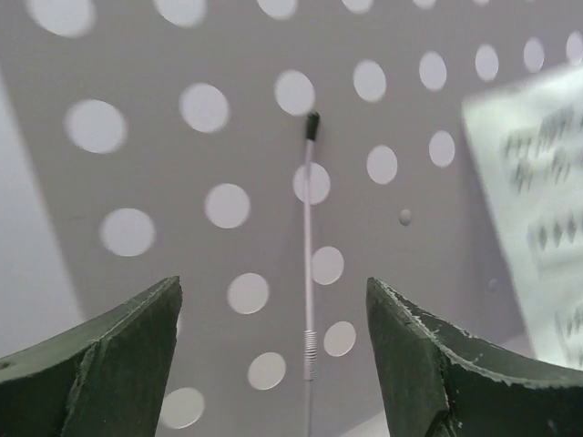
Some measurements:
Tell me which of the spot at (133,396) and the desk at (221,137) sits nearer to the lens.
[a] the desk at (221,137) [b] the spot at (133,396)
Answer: b
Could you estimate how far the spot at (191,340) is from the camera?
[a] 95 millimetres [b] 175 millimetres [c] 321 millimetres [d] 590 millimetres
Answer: b
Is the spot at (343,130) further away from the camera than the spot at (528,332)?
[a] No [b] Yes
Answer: a
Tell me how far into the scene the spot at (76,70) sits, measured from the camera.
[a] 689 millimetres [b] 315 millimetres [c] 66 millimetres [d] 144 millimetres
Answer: d
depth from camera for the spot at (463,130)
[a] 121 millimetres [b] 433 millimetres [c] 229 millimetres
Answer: c
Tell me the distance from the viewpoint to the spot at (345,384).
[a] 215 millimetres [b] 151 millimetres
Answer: a
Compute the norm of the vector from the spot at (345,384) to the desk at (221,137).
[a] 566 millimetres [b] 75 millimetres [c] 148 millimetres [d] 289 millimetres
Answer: c
